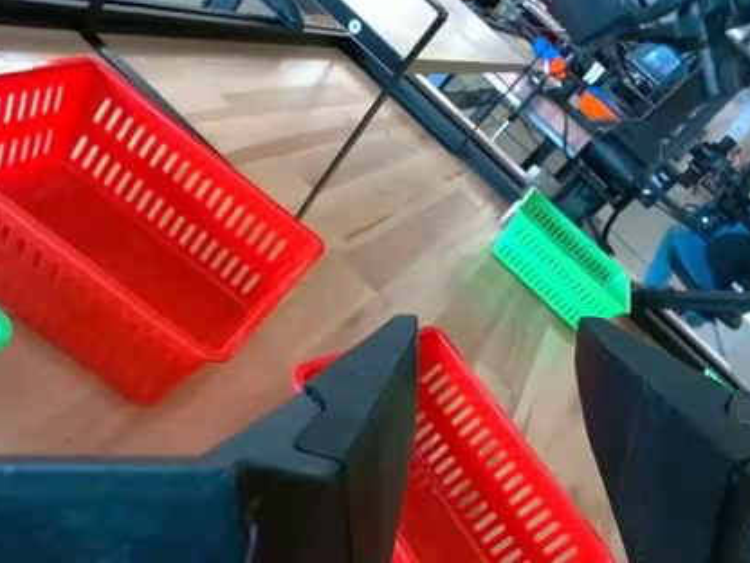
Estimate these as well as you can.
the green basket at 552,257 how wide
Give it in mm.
About 143mm across.
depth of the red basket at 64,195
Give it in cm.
The camera is 29.2cm from the red basket at 64,195.
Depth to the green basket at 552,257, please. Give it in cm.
Approximately 59.3cm.
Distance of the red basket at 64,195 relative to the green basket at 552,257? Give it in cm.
roughly 42.4cm
